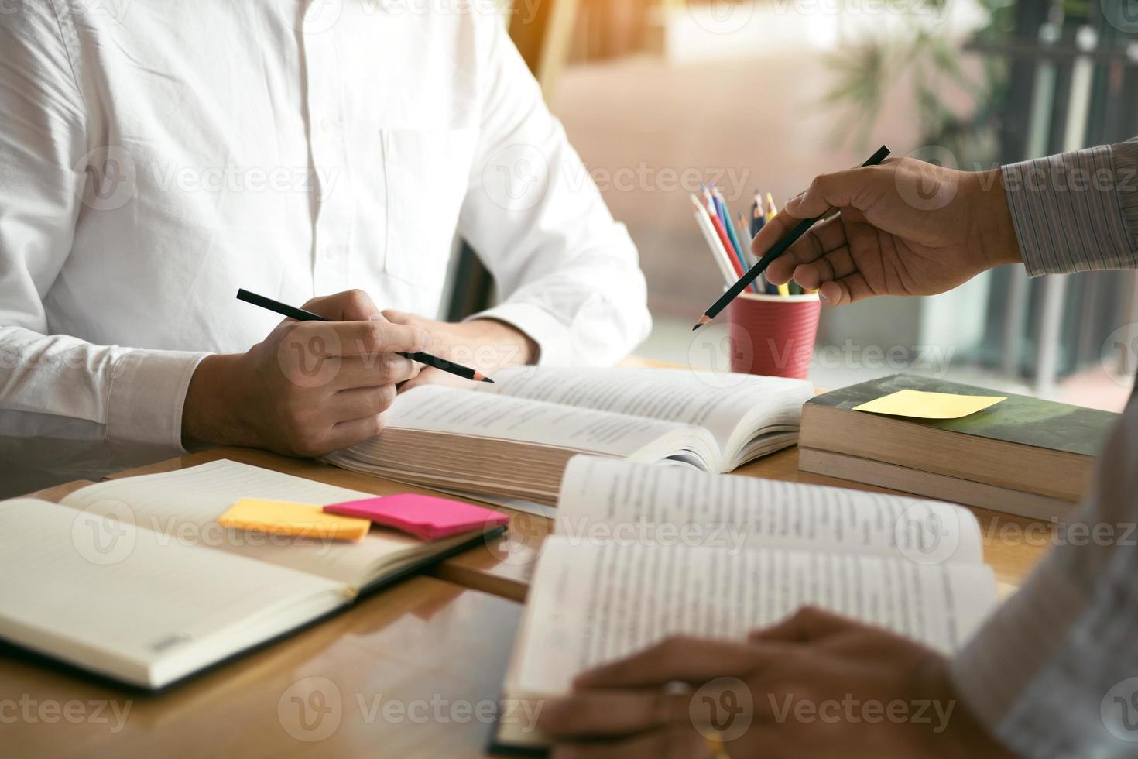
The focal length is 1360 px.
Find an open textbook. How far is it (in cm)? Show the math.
Position in the image: (731, 569)
Opposite edges: (530, 586), (981, 545)
Apparent size = √((981 - 530)² + (586 - 545)²) = 453 px
Actual size ≈ 24.4 cm
Distance from the camera = focal length · actual size / apparent size = 1360 · 24.4 / 453 = 73.3 cm
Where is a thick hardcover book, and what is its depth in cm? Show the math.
Position in the image: (966, 441)
Opposite edges: (803, 417), (1098, 452)
Apparent size = √((1098 - 803)² + (452 - 417)²) = 297 px
Actual size ≈ 20.6 cm
Distance from the camera = focal length · actual size / apparent size = 1360 · 20.6 / 297 = 94.3 cm
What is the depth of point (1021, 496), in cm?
91.5
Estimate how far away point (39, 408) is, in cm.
104.1
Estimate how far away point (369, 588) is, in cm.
78.2
